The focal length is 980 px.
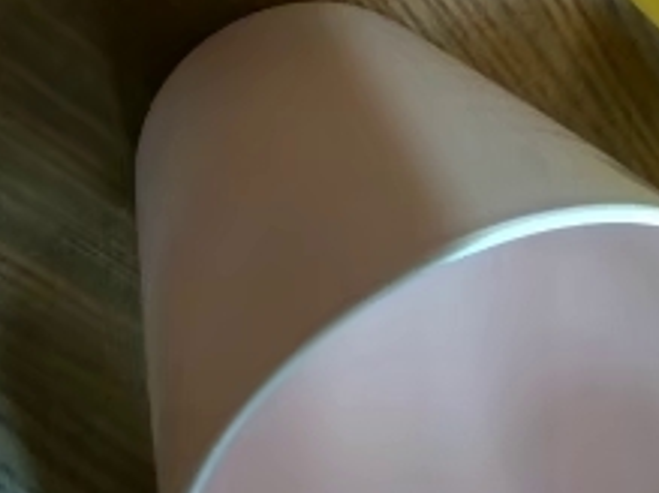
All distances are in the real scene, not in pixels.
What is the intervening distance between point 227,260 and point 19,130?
69 mm

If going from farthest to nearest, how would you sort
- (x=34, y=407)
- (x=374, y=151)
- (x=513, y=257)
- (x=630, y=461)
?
1. (x=34, y=407)
2. (x=513, y=257)
3. (x=630, y=461)
4. (x=374, y=151)

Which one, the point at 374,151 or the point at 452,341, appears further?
the point at 452,341

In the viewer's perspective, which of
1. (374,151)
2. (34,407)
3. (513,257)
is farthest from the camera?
(34,407)

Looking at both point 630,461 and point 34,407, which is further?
point 34,407

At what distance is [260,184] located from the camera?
0.114 m

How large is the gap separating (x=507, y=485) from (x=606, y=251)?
0.040 meters

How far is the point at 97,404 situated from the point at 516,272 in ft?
0.297

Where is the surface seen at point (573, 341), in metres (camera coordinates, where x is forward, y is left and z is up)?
(0.148, -0.037, -0.014)

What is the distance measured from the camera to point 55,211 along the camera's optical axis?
17.2 centimetres

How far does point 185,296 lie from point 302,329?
0.026 metres

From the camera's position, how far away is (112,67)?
0.524 ft

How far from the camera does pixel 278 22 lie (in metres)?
0.153

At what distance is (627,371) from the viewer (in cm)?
13.9

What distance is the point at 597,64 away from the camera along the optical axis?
19.0cm

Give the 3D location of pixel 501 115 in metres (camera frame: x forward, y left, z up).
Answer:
(0.117, -0.021, 0.016)

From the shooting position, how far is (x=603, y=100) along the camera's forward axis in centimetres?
19.6

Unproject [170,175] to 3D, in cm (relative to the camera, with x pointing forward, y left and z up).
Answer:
(13.6, 2.2, 1.0)

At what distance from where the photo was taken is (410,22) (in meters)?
0.172

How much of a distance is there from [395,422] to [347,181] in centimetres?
6.8

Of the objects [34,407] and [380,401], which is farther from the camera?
[34,407]

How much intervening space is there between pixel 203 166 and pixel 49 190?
0.052 m

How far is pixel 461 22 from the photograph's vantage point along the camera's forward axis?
17.5 centimetres
